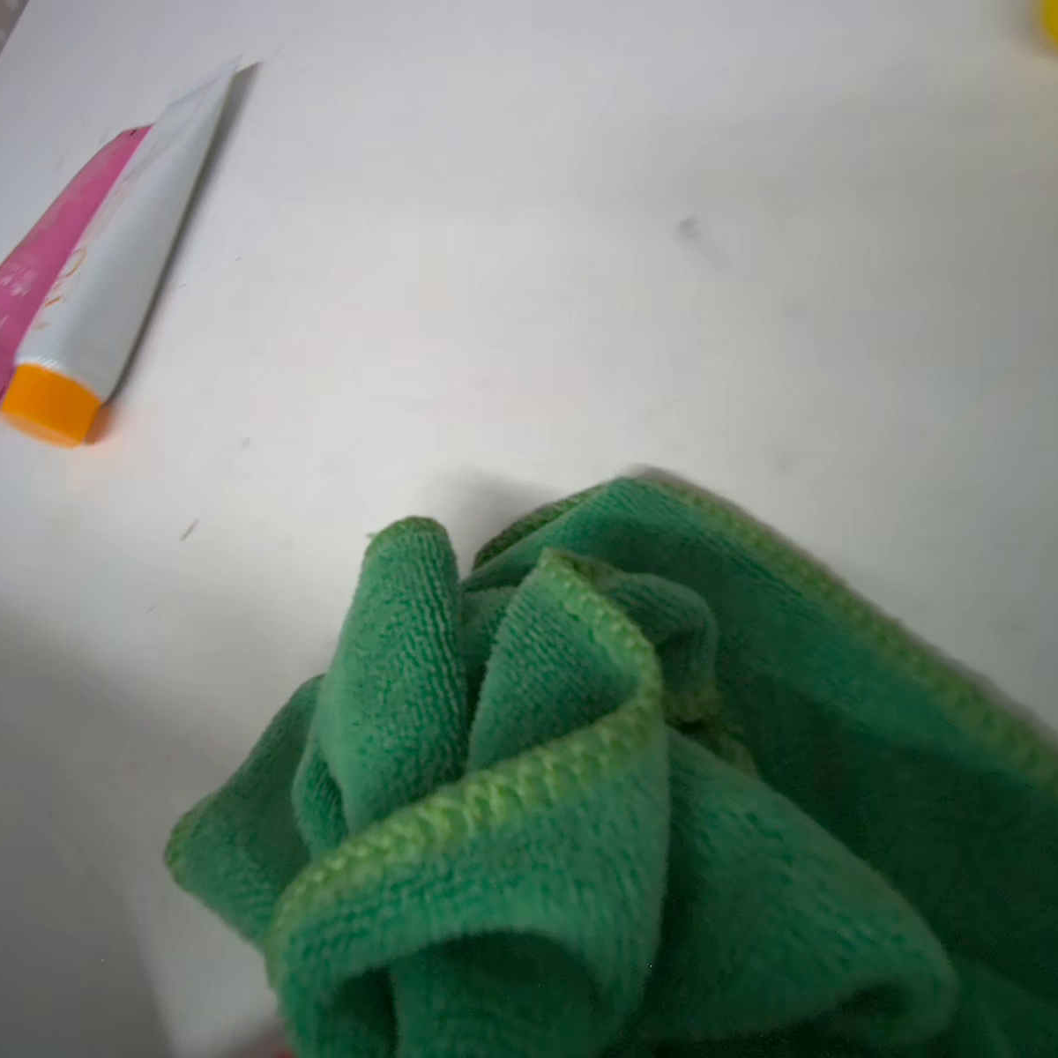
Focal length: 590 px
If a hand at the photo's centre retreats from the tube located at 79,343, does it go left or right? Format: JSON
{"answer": "right"}
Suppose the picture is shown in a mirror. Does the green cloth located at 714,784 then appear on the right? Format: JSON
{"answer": "no"}
